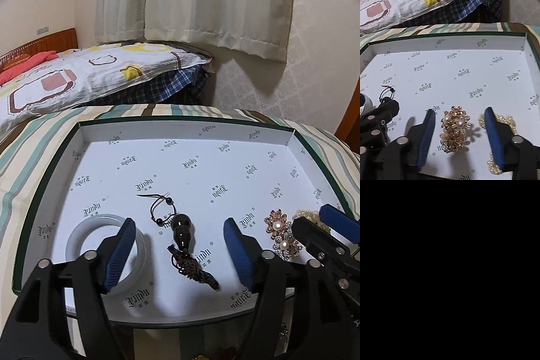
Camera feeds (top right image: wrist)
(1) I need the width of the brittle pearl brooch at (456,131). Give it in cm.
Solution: 2.7 centimeters.
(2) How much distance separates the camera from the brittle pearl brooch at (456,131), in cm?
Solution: 13.9 centimeters.
